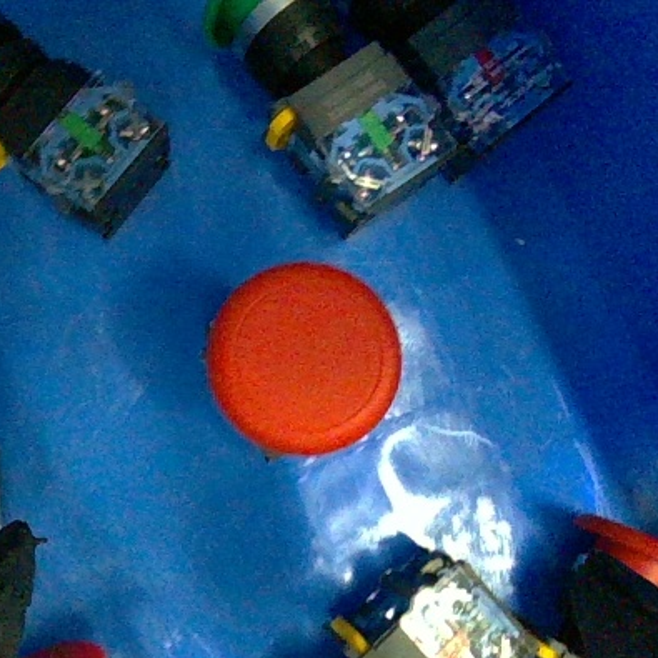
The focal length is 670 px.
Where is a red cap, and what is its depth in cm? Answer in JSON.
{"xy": [302, 342], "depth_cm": 12.1}
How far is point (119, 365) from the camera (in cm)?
18.7
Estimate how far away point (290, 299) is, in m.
0.122
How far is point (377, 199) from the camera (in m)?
0.166
